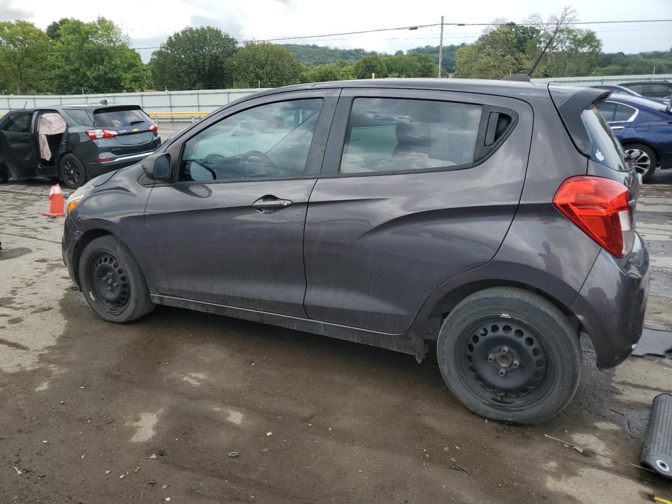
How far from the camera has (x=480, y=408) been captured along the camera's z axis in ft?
10.4

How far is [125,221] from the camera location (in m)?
4.25

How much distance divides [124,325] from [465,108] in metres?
3.18

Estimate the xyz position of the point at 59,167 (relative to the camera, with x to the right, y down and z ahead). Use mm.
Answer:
(-5610, -1707, 11367)

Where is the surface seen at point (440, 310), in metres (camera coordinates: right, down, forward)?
(0.61, 0.34, 3.28)

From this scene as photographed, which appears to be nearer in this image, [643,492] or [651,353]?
[643,492]

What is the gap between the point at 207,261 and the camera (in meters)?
3.94

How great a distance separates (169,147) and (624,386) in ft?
11.4

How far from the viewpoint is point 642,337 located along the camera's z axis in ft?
13.9

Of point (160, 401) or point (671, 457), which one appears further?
point (160, 401)

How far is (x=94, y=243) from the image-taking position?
14.7ft

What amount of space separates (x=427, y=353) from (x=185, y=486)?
207cm

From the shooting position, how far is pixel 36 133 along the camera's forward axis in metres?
11.3

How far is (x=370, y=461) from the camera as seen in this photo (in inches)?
112

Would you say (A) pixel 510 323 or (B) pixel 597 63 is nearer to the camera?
(A) pixel 510 323

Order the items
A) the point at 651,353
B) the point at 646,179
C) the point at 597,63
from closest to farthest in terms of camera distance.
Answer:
the point at 651,353, the point at 646,179, the point at 597,63

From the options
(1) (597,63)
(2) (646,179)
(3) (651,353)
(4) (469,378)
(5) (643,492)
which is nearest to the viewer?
(5) (643,492)

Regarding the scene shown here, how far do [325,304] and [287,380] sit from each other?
599 mm

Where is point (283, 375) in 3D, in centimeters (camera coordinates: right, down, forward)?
(-35, 83, 375)

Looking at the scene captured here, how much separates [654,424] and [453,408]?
3.49ft

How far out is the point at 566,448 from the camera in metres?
2.95

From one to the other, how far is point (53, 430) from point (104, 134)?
8890mm

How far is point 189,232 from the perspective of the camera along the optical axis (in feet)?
13.0
